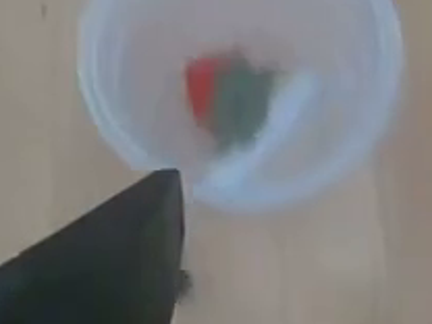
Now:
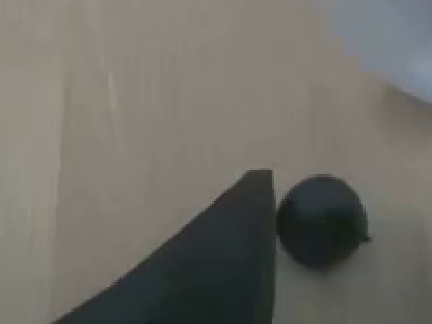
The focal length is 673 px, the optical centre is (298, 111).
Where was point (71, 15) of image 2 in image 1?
[59, 163]
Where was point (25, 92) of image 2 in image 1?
[42, 202]
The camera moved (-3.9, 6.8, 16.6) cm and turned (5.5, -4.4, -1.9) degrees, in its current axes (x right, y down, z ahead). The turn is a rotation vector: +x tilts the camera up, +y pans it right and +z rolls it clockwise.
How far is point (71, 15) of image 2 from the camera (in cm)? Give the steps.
Match in image 1: (59, 163)
Lens distortion: small
Corrected for the turn = (59, 163) rotated by (-5.5, 4.4, 1.9) degrees = (111, 220)
Shift in y = 220 - 15 = 205 px
Pixels from centre = 220 - 111 = 109 px
Depth = (focal length * move down - pixels from centre * move ahead) / shift = (673 * 6.8 - 109 * 16.6) / 205 = (4576.4 - 1809.4) / 205 = 2767 / 205 = 13.5 cm
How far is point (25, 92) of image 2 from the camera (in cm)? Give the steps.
Match in image 1: (42, 202)
Lens distortion: small
Corrected for the turn = (42, 202) rotated by (-5.5, 4.4, 1.9) degrees = (92, 258)
Shift in y = 258 - 92 = 166 px
Pixels from centre = 258 - 111 = 147 px
Depth = (focal length * move down - pixels from centre * move ahead) / shift = (673 * 6.8 - 147 * 16.6) / 166 = (4576.4 - 2440.2) / 166 = 2136.2 / 166 = 12.9 cm
